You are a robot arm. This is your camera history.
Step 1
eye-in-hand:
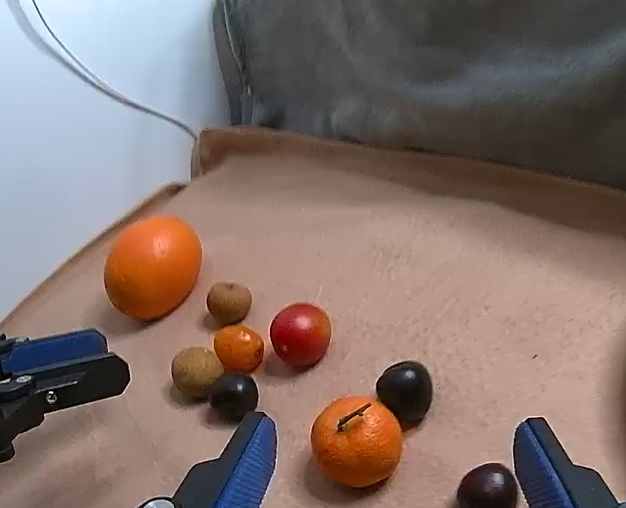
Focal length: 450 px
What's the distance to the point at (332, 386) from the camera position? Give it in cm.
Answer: 21.1
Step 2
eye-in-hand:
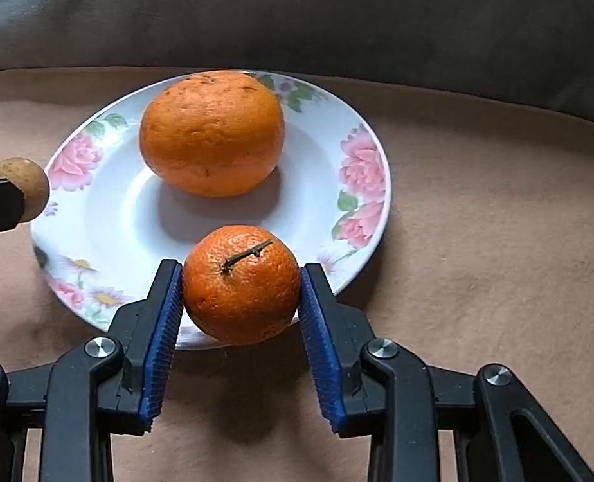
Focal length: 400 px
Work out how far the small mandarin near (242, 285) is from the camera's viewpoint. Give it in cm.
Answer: 10.6
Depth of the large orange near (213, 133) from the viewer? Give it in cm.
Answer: 16.3
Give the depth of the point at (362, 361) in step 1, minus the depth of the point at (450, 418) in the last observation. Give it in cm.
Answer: 14.1
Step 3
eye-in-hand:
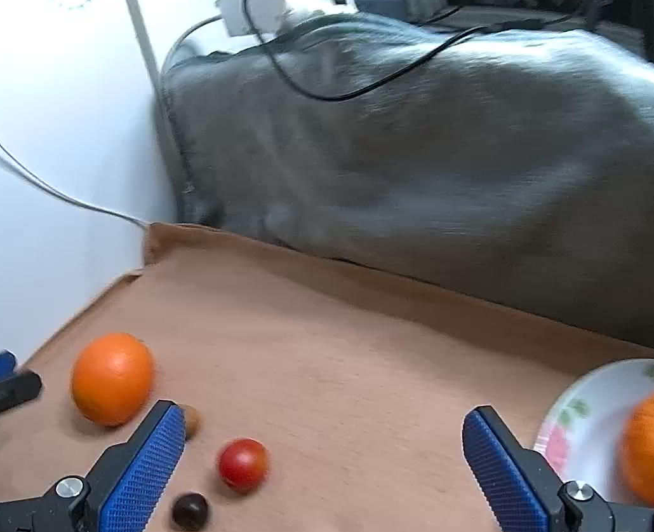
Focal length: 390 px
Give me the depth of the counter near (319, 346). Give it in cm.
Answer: 28.6
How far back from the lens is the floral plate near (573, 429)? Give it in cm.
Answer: 17.4
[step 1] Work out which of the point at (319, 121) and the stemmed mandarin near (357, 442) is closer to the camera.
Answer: stemmed mandarin near (357, 442)
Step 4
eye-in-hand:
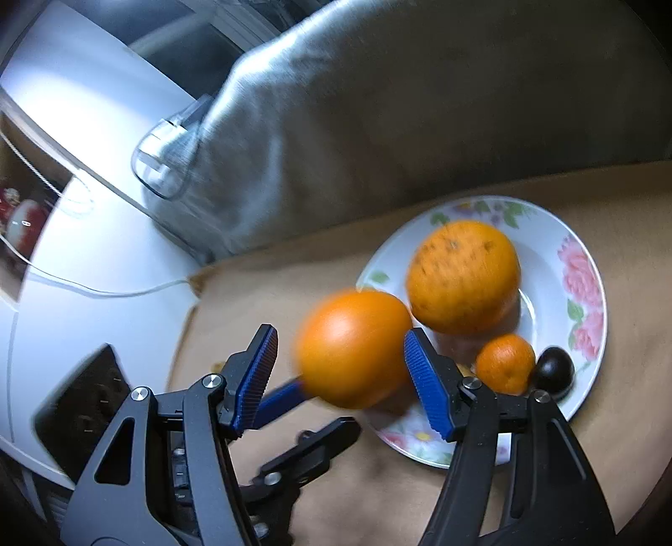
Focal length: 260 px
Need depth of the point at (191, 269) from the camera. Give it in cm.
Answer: 48.6
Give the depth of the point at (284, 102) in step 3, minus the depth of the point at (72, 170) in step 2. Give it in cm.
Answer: 9.1
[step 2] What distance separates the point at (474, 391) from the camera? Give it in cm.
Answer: 7.8
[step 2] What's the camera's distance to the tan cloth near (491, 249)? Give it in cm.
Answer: 18.8
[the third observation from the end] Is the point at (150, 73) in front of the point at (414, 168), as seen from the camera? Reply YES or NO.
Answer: NO
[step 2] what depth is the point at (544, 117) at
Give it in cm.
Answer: 23.4
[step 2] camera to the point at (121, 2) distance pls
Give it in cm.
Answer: 20.6
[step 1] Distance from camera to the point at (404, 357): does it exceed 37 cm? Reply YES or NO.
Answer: NO
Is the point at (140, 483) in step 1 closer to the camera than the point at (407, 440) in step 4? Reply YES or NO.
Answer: NO
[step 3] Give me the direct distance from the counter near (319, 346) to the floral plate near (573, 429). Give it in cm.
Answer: 18.5
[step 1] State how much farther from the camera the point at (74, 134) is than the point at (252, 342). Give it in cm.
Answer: 12.7
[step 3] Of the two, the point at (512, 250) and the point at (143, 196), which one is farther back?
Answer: point at (143, 196)
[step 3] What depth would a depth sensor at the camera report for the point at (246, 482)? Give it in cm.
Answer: 19.6
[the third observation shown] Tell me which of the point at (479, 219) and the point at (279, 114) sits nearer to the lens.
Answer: point at (479, 219)
